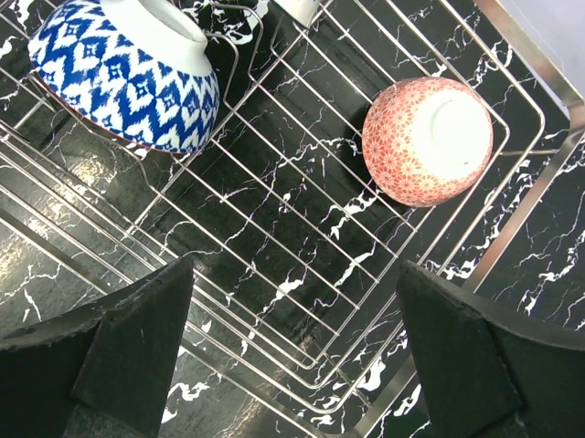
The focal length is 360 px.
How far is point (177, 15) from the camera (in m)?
0.224
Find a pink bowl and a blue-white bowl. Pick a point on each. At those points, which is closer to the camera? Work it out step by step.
Pink bowl: at (427, 139), depth ≈ 27.2 cm
Blue-white bowl: at (124, 61), depth ≈ 18.6 cm
Compare the depths: 18.6 < 27.2
Answer: blue-white bowl
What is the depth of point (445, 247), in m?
0.368
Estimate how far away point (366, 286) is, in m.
0.350
